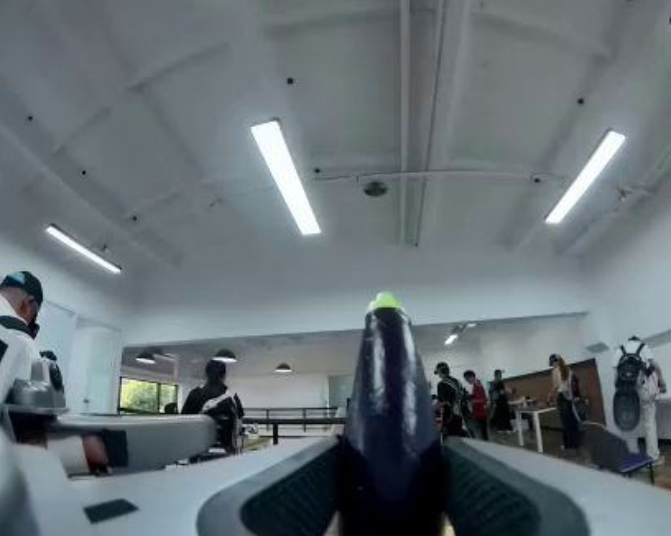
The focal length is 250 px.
camera-to-spot at pixel (584, 375) distance ... 2.69 m
shallower of the spot at pixel (186, 295) and the spot at pixel (500, 138) ... the spot at pixel (500, 138)
camera proximity the spot at pixel (504, 342) vs the spot at pixel (558, 395) ... the spot at pixel (558, 395)
depth at the spot at pixel (334, 153) ... 2.75 m
